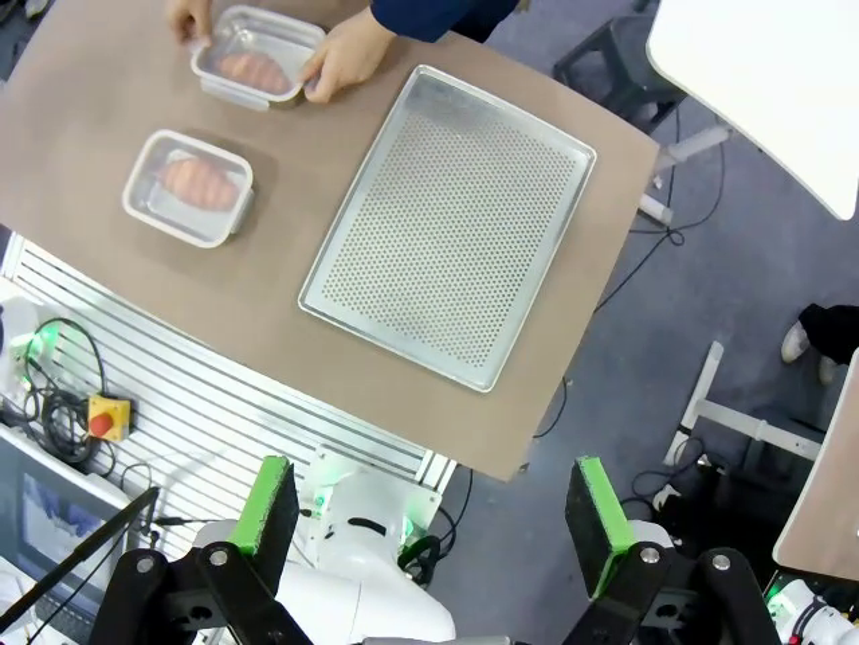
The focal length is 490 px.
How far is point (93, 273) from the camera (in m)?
0.651
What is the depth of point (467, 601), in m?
1.668
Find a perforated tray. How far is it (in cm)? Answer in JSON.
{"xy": [436, 251], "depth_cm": 68.8}
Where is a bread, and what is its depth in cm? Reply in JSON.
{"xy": [255, 70], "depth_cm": 60.7}
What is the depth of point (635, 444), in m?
1.678
